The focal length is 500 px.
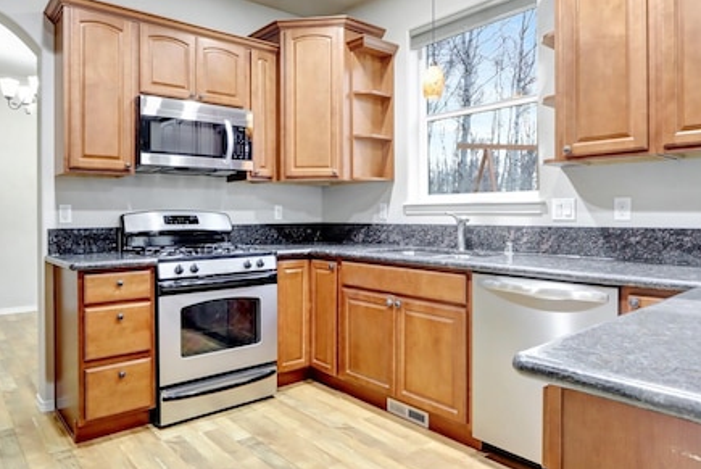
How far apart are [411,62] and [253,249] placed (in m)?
1.73

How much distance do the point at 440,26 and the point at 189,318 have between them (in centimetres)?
246

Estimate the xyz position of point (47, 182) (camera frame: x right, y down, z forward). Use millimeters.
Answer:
(-1782, -303, 2776)

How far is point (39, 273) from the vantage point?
294cm

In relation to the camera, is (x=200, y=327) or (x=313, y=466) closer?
(x=313, y=466)

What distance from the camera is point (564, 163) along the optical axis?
2448 millimetres

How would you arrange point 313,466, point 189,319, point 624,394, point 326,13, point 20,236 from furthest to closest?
point 20,236 → point 326,13 → point 189,319 → point 313,466 → point 624,394

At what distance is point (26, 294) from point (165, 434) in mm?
3802

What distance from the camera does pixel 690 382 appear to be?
2.36ft

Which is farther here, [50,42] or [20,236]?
[20,236]

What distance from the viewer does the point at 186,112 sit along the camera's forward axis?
297 cm

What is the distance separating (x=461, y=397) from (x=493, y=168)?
146 centimetres

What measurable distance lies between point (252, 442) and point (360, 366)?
31.0 inches

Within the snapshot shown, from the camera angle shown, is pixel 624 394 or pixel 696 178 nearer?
pixel 624 394

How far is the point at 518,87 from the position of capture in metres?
3.11

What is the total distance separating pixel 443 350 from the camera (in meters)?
2.57

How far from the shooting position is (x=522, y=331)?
2.24 metres

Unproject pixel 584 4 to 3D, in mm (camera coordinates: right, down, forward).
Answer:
(1026, -1026, 2294)

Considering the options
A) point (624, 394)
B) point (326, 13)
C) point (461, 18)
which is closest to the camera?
point (624, 394)

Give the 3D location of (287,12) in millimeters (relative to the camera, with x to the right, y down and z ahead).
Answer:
(-521, -1816, 3984)

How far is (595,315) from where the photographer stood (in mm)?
2043

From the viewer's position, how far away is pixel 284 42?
3.38 metres

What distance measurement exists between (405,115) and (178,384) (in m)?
2.32
